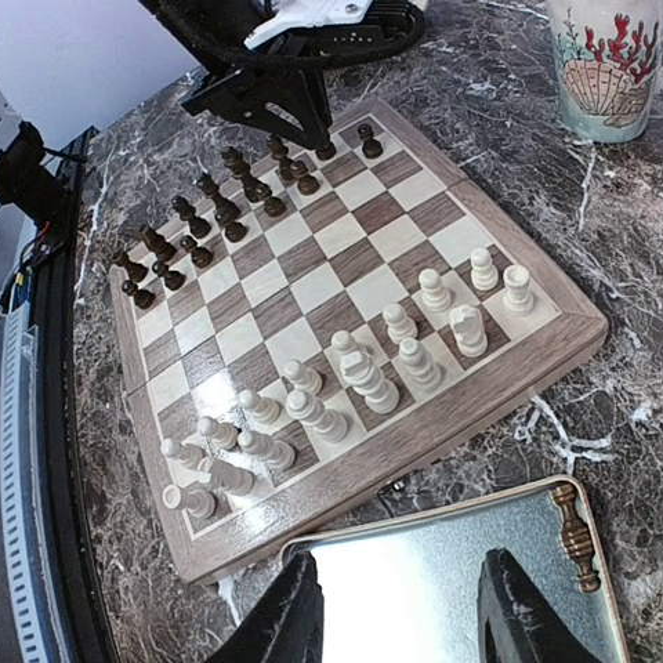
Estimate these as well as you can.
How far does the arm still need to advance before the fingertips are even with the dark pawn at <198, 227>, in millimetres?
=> 286 mm
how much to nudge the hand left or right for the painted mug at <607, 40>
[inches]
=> 5.3 in right
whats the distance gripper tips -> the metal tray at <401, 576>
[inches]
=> 6.2 in
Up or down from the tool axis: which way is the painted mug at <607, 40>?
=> Up
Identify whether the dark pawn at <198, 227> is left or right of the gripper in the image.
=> Left
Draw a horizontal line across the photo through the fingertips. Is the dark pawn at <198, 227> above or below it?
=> Above
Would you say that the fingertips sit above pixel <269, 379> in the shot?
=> No
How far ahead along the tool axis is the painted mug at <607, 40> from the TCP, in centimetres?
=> 24.3 cm
